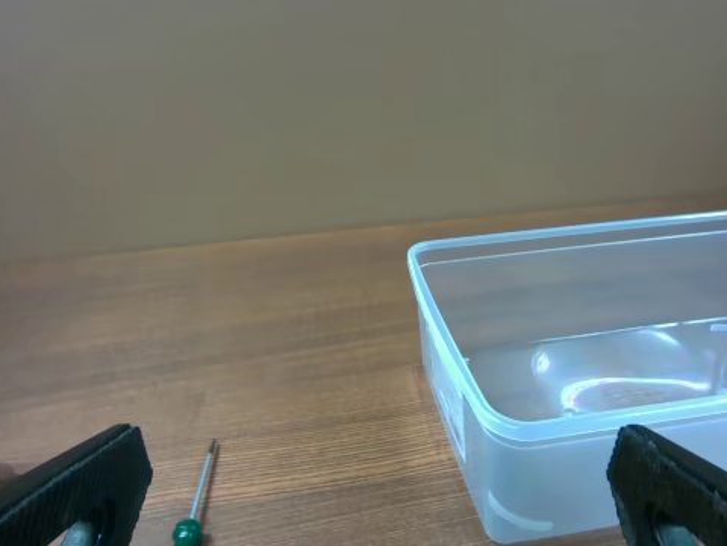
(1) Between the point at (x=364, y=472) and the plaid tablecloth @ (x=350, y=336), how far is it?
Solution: I'd need a view that shows the plaid tablecloth, and this one doesn't.
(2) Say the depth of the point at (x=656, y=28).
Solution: 56.4cm
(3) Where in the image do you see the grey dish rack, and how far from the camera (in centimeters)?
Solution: I'd need a view that shows the grey dish rack, and this one doesn't.
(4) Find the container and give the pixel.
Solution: (x=609, y=232)
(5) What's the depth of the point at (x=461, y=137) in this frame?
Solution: 59.5cm
